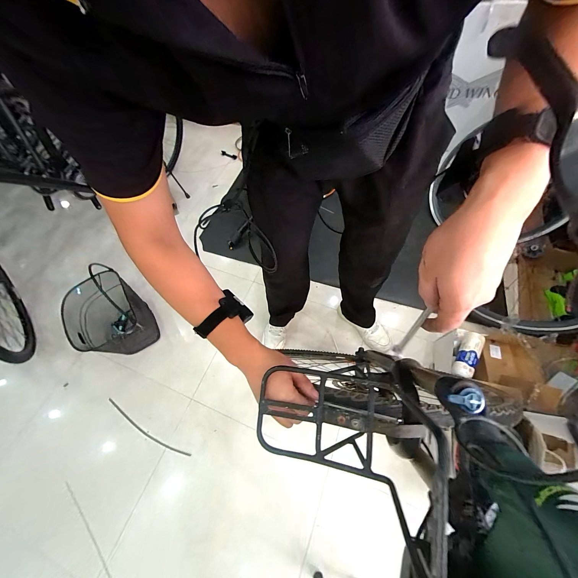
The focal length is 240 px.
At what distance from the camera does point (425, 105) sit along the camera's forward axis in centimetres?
37.8

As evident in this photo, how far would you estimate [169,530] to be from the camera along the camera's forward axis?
2.658 feet

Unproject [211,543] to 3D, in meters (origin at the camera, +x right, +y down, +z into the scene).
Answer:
(-0.252, 0.833, 0.795)

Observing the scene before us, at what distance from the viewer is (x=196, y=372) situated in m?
1.07

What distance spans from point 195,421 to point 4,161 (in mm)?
1913

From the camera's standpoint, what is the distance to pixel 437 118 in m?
0.39

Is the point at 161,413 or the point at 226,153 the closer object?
the point at 161,413

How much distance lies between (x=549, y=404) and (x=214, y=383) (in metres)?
1.17

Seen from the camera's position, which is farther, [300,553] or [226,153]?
[226,153]

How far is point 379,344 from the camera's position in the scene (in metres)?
1.03

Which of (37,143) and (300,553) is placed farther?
(37,143)

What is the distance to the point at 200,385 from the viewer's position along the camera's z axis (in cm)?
103.7

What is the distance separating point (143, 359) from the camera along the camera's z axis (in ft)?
3.57

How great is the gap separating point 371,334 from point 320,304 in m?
0.28

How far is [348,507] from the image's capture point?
0.86m

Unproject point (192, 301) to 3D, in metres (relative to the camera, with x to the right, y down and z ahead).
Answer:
(-0.149, 0.019, 0.373)

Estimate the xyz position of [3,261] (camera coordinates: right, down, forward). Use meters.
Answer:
(-1.571, -0.153, 1.335)

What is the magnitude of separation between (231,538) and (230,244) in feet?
4.06

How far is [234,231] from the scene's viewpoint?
1395 mm

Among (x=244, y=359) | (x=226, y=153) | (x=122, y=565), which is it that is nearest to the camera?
(x=244, y=359)

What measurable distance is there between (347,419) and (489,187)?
298 mm

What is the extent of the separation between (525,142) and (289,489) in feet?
3.68

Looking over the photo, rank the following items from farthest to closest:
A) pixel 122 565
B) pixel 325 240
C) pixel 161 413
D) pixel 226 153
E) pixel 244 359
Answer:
pixel 226 153 > pixel 325 240 > pixel 161 413 > pixel 122 565 > pixel 244 359
